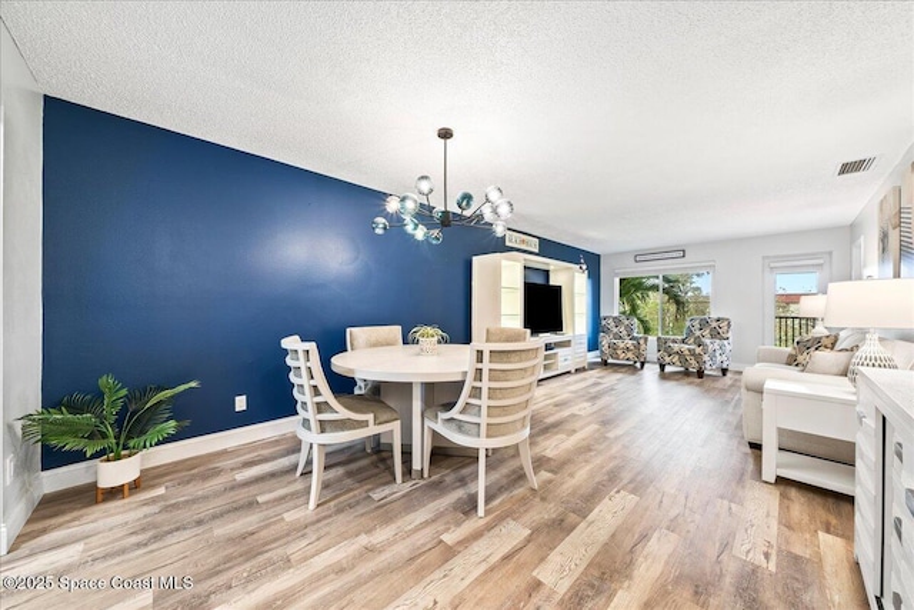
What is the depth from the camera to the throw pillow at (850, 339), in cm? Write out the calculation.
Edges: (837, 339), (865, 339)
Physical size across the view ≈ 23.5 cm
Size in the image = 865 − 837 = 28 px
Focal length ≈ 350 px
Distance = focal length × physical size ÷ size in the image = 350 × 23.5 ÷ 28 = 293.8 cm
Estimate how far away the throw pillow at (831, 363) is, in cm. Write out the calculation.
Edges: (808, 360), (849, 364)
Physical size across the view ≈ 31.2 cm
Size in the image = √((849 − 808)² + (364 − 360)²) = 41 px
Distance = focal length × physical size ÷ size in the image = 350 × 31.2 ÷ 41 = 266.3 cm
